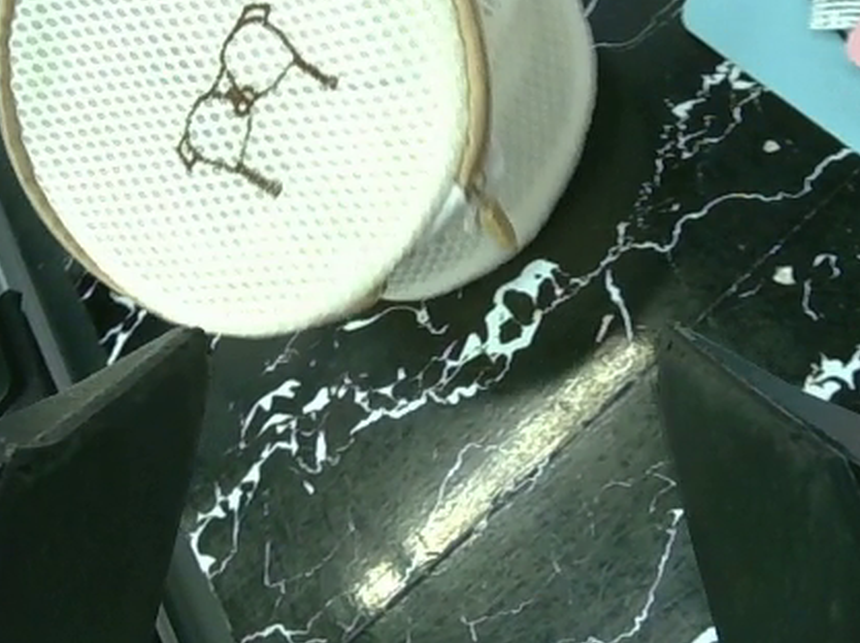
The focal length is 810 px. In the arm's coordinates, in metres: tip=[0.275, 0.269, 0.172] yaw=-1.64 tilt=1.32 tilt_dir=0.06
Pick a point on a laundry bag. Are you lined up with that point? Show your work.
Laundry bag: at (306, 108)
Going straight down, the gripper lands at: (643, 459)
Error right in the image ≈ -0.057 m
Error up in the image ≈ 0.089 m
Image right, in the arm's axes = (cos(yaw), sin(yaw)) = (cos(-1.64), sin(-1.64)) = (-0.069, -0.998)
Image up, in the arm's axes = (-sin(yaw), cos(yaw)) = (0.998, -0.069)
Move = error right · image right + error up · image up = -0.057 · (-0.069, -0.998) + 0.089 · (0.998, -0.069) = (0.093, 0.051) m
Target = tip + move = (0.275, 0.269) + (0.093, 0.051) = (0.368, 0.320) m
Distance to move = √(0.093² + 0.051²) = 0.106 m
Lined up (within 0.02 m)? 0.106 ≥ 0.02, so no
